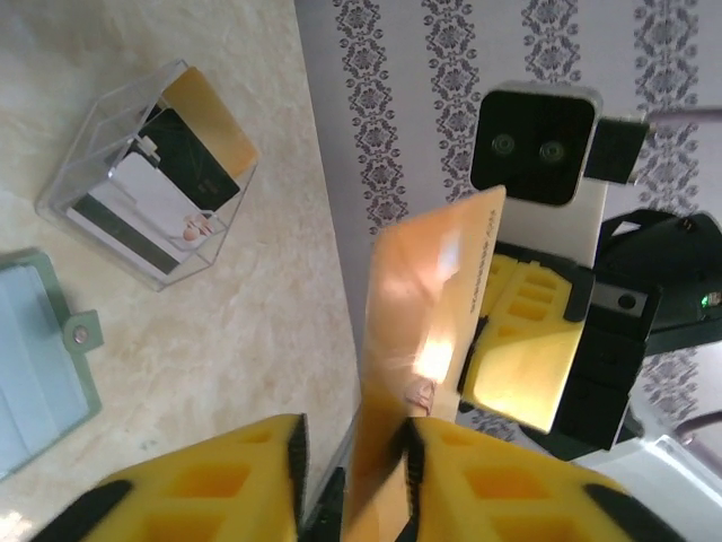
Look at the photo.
farther from viewpoint the surface at (156, 349) vs the surface at (500, 452): the surface at (156, 349)
camera range to the surface at (158, 233): 30.2 centimeters
the surface at (23, 171) distance from the surface at (539, 189): 27.1 centimeters
the surface at (23, 171) to the surface at (539, 189) depth separation: 7.2 centimeters
distance from camera to the surface at (273, 79): 54.7 centimeters
the surface at (437, 115) depth: 67.4 centimeters
